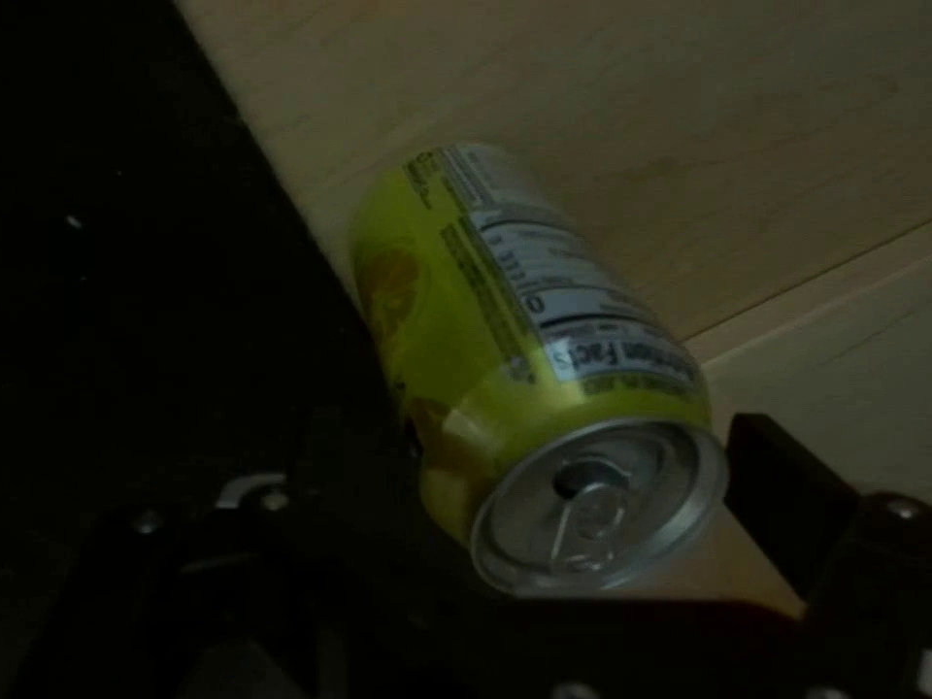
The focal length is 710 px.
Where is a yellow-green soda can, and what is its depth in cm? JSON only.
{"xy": [502, 319], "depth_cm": 14.6}
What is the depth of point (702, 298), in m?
0.278
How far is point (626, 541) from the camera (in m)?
0.152
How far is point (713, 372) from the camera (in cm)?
28.4
